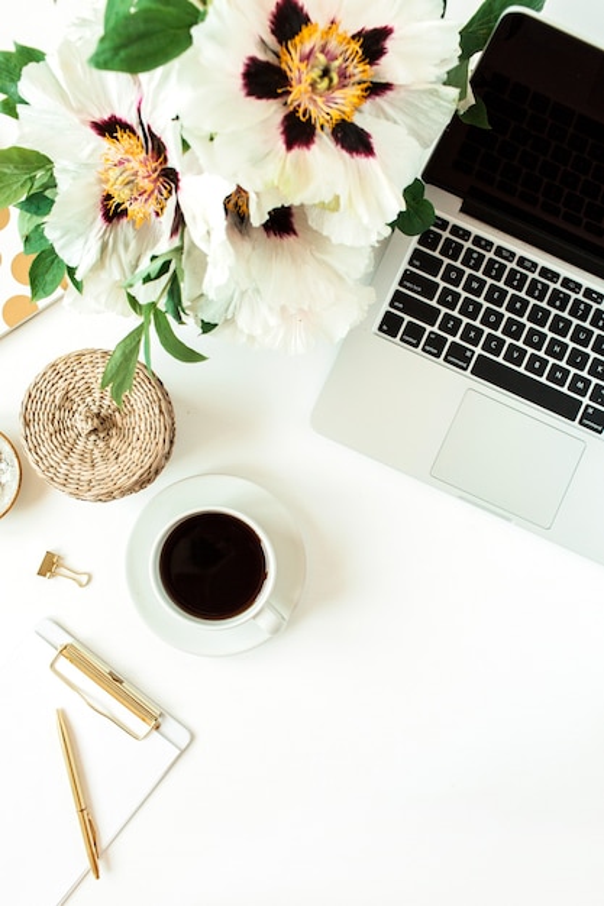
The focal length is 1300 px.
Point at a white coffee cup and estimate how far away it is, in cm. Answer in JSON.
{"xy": [217, 570], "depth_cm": 102.6}
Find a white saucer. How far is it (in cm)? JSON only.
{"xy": [186, 505], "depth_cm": 103.5}
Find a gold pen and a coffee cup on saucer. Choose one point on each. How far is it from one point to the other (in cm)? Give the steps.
Gold pen: pixel (78, 796), depth ≈ 103.0 cm
Coffee cup on saucer: pixel (215, 565), depth ≈ 102.5 cm
Offset across the image ≈ 21.3 cm
Depth offset = 103.0 − 102.5 = 0.5 cm
Total distance = √(offset across the image² + depth offset²) = √(21.3² + 0.5²) = 21.3 cm
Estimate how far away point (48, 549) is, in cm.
104.5
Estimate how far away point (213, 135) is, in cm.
69.8
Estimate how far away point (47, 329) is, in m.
1.036
